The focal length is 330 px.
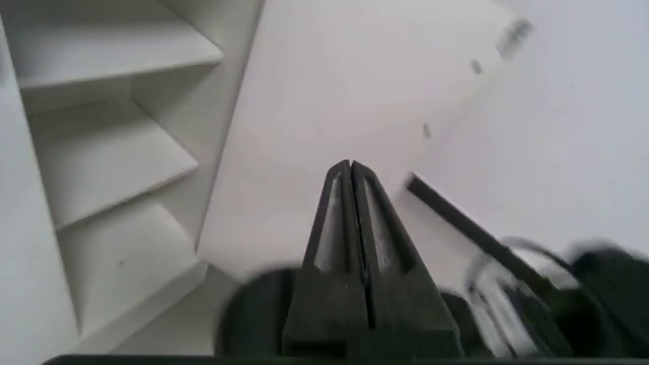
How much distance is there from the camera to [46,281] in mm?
205

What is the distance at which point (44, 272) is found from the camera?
200 mm

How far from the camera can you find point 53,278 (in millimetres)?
207

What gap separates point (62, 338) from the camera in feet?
0.775

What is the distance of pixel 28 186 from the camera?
0.171 meters

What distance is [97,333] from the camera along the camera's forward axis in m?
0.263

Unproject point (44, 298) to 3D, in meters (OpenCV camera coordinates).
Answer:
(-0.177, 0.071, 0.209)

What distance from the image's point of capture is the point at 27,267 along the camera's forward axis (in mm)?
190

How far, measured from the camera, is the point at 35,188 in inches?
6.87

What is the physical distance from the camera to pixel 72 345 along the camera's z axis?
0.247 m

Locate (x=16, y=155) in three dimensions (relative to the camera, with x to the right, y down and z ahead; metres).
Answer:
(-0.149, -0.015, 0.160)
